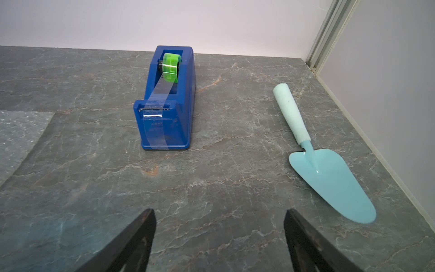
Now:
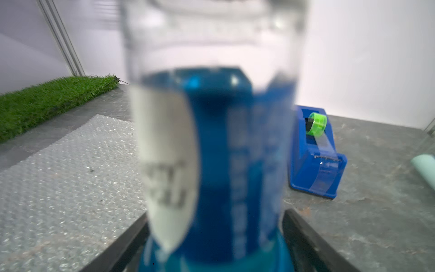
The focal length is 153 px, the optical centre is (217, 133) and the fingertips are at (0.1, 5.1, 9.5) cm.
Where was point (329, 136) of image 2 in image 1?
[181, 80]
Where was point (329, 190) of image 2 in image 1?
[171, 142]
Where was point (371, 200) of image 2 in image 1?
[228, 139]
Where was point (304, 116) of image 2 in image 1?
[159, 59]
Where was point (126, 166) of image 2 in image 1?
out of view
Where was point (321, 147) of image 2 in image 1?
[154, 96]
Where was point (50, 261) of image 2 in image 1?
out of view
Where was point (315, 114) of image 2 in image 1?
[167, 55]
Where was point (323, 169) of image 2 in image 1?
[154, 122]
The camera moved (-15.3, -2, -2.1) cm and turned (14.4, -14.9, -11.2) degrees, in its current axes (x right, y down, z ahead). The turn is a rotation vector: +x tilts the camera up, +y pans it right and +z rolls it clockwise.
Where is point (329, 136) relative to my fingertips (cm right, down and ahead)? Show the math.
Match in image 1: (181, 80)
Lens distortion: small
Without the rotation = (181, 80) rotated by (-14.4, 14.9, 11.2) degrees = (229, 119)
Shift in x = 229 − 329 = -100 px
Pixels from centre = 229 − 217 = 12 px
Depth = (focal length × move right − pixels from centre × move ahead) / shift = (153 × (-15.3) − 12 × (-2.1)) / (-100) = (-2340.9 − (-25.2)) / (-100) = -2315.7 / (-100) = 23.2 cm
Right of the camera = (x − centre x) × depth / focal length = (329 − 217) × 23.2 / 153 = 17.0 cm
Down from the camera = (y − centre y) × depth / focal length = (136 − 133) × 23.2 / 153 = 0.5 cm
Offset = (right, down, depth) − fingertips = (17.0, 0.5, 23.2) − (0.1, 5.1, 9.5) = (16.9, -4.6, 13.7) cm
Between the fingers? no
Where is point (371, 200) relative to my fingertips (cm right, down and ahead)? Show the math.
Match in image 1: (228, 139)
Lens distortion: small
Without the rotation = (228, 139) rotated by (-14.4, 14.9, 11.2) degrees = (266, 187)
Shift in x = 266 − 371 = -105 px
Pixels from centre = 266 − 217 = 49 px
Depth = (focal length × move right − pixels from centre × move ahead) / shift = (153 × (-15.3) − 49 × (-2.1)) / (-105) = (-2340.9 − (-102.9)) / (-105) = -2238 / (-105) = 21.3 cm
Right of the camera ≈ 21.5 cm
Down from the camera ≈ 8.7 cm
Offset = (right, down, depth) − fingertips = (21.5, 8.7, 21.3) − (0.1, 5.1, 9.5) = (21.4, 3.6, 11.8) cm
Between the fingers? no
